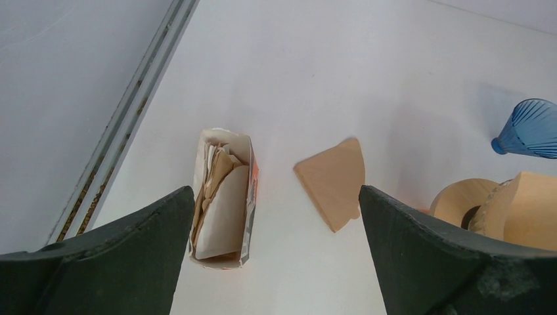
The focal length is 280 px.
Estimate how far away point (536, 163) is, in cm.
47.7
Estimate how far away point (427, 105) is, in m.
0.49
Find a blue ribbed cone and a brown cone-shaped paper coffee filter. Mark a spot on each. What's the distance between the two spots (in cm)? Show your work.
Blue ribbed cone: pixel (536, 125), depth ≈ 43.0 cm
Brown cone-shaped paper coffee filter: pixel (331, 172), depth ≈ 43.8 cm
Difference across the image ≈ 32.4 cm
Depth difference = 43.8 − 43.0 = 0.8 cm
Distance = √(difference across the image² + depth difference²) = √(32.4² + 0.8²) = 32.4 cm
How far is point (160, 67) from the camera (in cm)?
49.1
